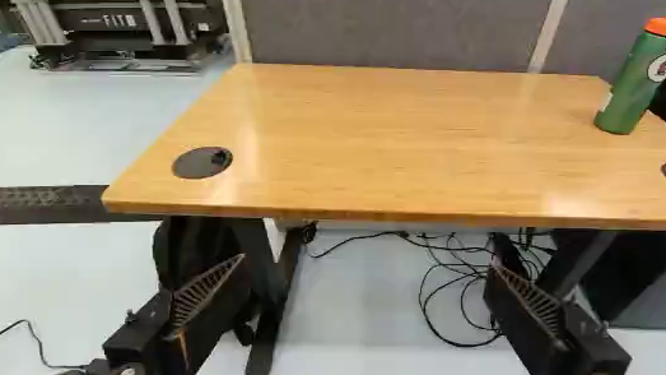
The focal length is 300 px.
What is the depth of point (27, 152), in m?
1.702
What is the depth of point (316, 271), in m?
1.151
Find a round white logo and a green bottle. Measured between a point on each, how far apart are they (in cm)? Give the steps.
Round white logo: pixel (662, 68), depth ≈ 51.9 cm
Green bottle: pixel (634, 86), depth ≈ 54.8 cm
Gap in the image plane ≈ 3.6 cm
Depth gap = 54.8 − 51.9 = 2.9 cm
Total distance = √(gap in the image plane² + depth gap²) = √(3.6² + 2.9²) = 4.6 cm
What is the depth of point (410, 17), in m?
0.815
